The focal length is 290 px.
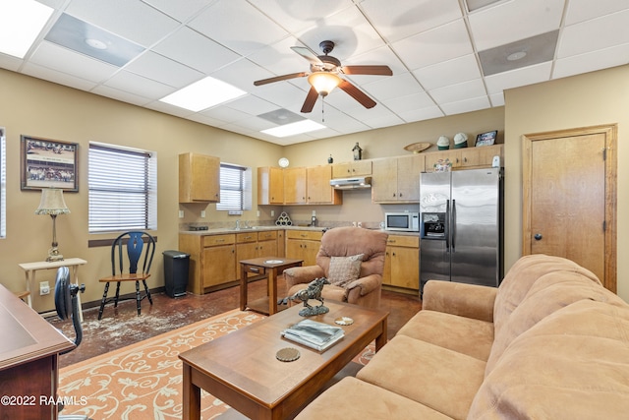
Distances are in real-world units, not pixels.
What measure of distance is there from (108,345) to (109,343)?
4cm

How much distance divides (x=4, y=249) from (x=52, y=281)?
0.59 meters

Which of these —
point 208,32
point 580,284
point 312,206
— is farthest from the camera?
point 312,206

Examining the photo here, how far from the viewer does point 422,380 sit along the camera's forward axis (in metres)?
1.36

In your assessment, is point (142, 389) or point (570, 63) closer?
point (142, 389)

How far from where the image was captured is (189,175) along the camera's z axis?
15.4 feet

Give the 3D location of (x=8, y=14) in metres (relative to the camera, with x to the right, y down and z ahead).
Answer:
(-2.47, -1.58, 2.32)

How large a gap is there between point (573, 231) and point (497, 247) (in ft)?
2.60

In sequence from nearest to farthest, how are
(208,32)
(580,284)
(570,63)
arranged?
(580,284) < (208,32) < (570,63)

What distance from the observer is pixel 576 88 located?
336 centimetres

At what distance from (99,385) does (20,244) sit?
2.36 m

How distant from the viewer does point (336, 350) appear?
162 centimetres

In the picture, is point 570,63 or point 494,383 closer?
point 494,383

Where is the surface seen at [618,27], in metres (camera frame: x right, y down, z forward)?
(2.63, -1.58, 2.49)

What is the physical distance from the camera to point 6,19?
2379mm

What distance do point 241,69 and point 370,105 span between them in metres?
1.50

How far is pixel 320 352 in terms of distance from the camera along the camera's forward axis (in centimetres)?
160

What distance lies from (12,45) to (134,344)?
308cm

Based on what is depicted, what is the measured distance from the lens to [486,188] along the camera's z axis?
147 inches

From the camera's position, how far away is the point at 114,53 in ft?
9.45

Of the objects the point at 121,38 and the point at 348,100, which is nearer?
the point at 121,38

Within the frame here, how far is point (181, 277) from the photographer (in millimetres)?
4348

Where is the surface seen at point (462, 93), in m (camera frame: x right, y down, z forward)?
(2.00, -1.57, 3.90)
